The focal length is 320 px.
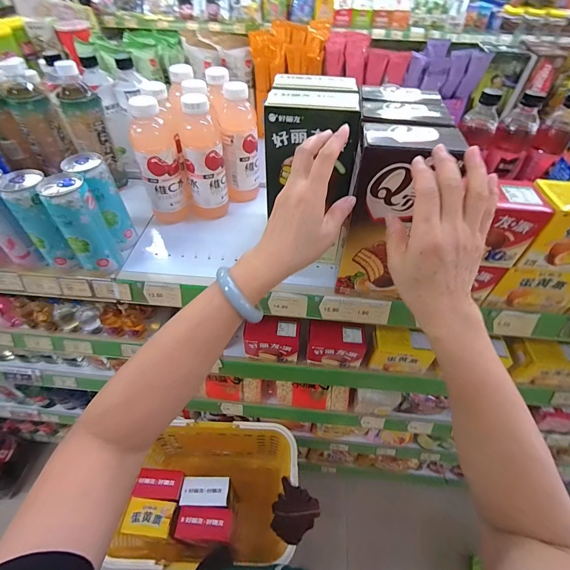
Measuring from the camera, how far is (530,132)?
1.712ft

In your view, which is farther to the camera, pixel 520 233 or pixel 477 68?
pixel 477 68

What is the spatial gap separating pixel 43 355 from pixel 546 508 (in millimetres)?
996

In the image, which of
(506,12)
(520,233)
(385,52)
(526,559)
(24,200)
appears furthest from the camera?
(506,12)

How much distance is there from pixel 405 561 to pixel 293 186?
1439mm

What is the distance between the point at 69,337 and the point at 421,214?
0.706 meters

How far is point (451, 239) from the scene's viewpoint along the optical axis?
0.272 m

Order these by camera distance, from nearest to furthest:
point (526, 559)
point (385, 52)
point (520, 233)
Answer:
1. point (526, 559)
2. point (520, 233)
3. point (385, 52)

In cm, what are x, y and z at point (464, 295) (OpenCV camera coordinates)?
(16.2, 0.9, 29.0)

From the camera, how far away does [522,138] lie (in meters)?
0.529

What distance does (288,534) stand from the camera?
702 mm

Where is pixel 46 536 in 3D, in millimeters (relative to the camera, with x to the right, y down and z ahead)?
(-170, 179, 230)

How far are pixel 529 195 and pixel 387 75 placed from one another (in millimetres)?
467

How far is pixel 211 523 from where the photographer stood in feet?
2.330

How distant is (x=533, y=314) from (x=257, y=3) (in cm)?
201.1

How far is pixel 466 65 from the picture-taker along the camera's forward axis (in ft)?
2.162

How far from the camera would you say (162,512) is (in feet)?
2.372

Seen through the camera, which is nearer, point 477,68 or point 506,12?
point 477,68

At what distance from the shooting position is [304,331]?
64.2 centimetres

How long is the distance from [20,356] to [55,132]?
0.583 m

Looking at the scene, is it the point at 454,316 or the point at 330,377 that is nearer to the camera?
the point at 454,316

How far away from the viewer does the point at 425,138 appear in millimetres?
331

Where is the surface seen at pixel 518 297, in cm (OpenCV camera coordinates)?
(32.9, 1.8, 45.4)
